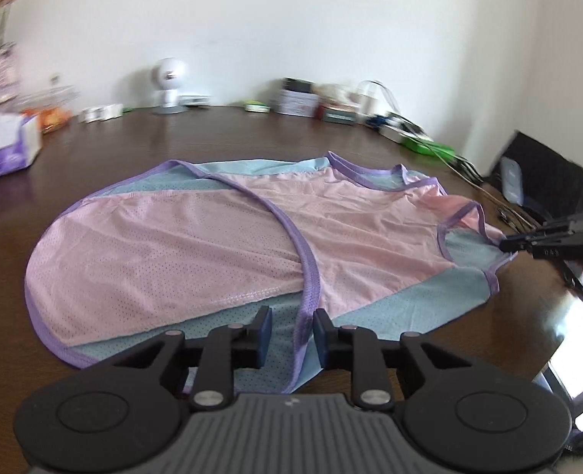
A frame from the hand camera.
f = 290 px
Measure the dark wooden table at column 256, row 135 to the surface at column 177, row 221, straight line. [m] It's about 0.33 metres.
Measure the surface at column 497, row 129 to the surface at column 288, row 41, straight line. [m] It's about 1.09 metres.
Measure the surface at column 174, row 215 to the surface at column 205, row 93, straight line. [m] It's about 0.57 metres.
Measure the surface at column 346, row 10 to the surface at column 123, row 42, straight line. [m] It's about 0.60 metres.
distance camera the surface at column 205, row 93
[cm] Close to 66 centimetres.
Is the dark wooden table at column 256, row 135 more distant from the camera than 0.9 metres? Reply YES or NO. NO
